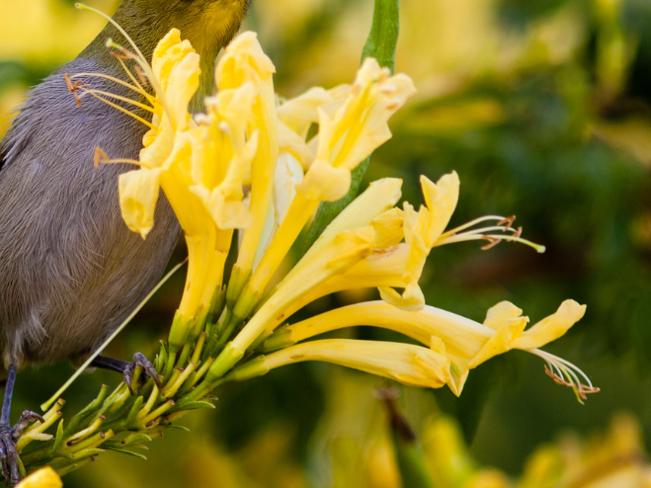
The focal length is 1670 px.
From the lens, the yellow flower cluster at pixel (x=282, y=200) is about 31cm away.
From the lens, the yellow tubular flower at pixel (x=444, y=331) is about 30cm away.
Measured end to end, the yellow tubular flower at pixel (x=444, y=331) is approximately 5cm.
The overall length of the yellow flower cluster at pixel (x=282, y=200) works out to 10cm.
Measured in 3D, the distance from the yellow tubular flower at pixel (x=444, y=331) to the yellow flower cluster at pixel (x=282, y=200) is 4cm.
